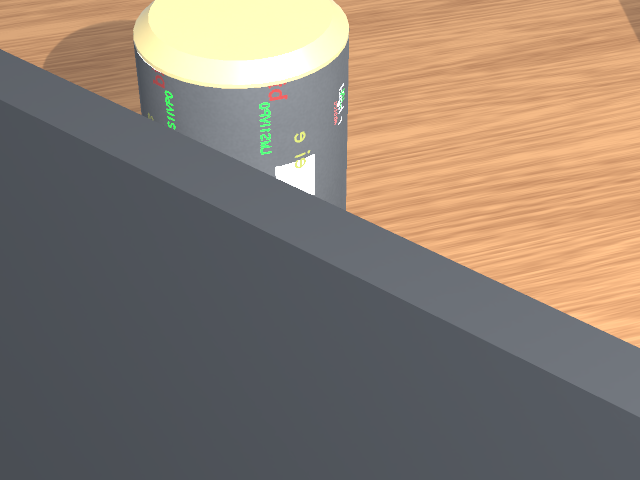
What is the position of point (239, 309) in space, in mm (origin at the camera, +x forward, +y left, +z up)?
(187, 12, -11)

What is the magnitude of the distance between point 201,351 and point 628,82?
367 millimetres

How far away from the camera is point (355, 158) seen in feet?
1.57

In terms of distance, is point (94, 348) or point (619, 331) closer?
point (94, 348)

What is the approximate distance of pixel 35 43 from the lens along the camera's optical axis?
54.8 centimetres

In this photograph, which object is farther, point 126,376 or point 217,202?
point 126,376

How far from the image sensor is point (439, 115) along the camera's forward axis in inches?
19.80

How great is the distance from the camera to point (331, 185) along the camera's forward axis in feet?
1.02

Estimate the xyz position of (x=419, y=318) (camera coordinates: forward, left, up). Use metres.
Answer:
(0.161, -0.013, -0.010)

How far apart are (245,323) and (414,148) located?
1.001 ft

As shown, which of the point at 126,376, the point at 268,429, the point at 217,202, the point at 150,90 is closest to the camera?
the point at 217,202

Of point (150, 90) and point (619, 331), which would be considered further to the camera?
point (619, 331)

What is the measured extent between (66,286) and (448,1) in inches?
15.57

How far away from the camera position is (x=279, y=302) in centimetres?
17.9

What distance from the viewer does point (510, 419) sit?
0.525ft

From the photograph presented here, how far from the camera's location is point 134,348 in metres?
0.21

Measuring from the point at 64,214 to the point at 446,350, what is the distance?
0.08 metres

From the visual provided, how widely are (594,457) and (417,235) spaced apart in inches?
11.42

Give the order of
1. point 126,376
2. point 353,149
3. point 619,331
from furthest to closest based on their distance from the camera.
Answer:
point 353,149, point 619,331, point 126,376

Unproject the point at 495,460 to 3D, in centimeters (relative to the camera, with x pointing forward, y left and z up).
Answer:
(16.7, -2.4, -3.0)

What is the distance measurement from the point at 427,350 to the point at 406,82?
1.212 feet

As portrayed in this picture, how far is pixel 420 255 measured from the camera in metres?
0.17

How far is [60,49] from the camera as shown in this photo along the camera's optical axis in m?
0.54
